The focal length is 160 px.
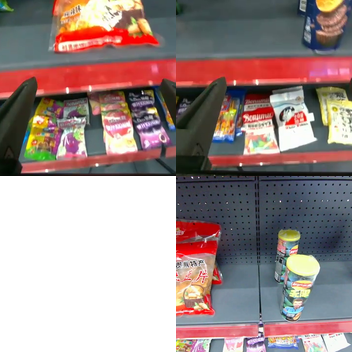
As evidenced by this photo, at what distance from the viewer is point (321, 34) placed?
234mm

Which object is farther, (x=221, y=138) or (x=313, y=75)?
(x=221, y=138)

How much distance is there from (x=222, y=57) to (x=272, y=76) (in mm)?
85

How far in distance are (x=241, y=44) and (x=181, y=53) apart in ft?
0.331

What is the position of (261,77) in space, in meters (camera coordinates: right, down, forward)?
(-0.003, -0.018, 0.265)

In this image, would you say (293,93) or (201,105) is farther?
(293,93)

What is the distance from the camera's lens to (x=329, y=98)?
67.4cm

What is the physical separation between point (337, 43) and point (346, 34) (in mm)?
70

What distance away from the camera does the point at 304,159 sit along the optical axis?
57.2 centimetres

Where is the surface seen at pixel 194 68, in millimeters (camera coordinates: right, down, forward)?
(-111, -31, 266)

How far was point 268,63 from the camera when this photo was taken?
25.9 cm

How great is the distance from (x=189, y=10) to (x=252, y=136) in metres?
0.434

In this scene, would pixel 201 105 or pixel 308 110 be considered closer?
pixel 201 105

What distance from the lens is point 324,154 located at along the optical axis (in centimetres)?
56.3

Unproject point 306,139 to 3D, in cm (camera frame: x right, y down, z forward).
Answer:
(15.4, 18.6, 57.7)

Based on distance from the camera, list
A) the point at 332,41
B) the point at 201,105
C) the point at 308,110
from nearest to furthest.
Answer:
1. the point at 201,105
2. the point at 332,41
3. the point at 308,110

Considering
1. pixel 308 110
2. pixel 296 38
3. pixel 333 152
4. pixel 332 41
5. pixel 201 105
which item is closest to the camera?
pixel 201 105

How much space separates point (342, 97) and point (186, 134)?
71.7 cm

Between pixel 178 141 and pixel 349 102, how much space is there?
0.710m

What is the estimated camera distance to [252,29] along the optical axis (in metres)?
0.330

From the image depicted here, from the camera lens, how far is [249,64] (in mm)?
261

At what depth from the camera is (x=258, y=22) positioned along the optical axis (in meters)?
0.354

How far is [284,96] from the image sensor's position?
65.4 cm
